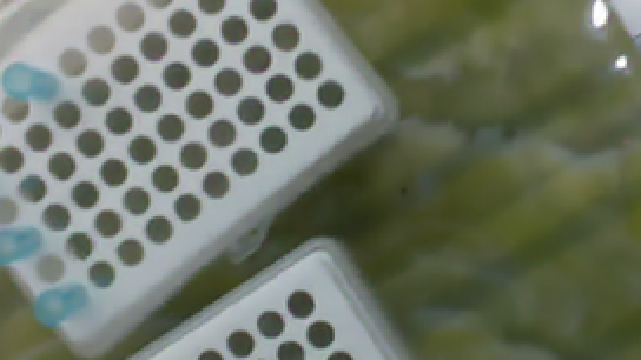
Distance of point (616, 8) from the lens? Point (616, 8) sits 0.351 meters from the camera.
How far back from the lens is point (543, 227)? The distance from the camera to point (543, 227) comes out to 0.353 meters.
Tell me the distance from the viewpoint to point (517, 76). The distance from the camera to point (517, 76) is 0.352 meters.
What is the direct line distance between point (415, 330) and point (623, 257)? Measured point to point, point (415, 330) and point (623, 257) are 0.074 meters apart.
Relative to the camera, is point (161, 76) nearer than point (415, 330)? Yes.
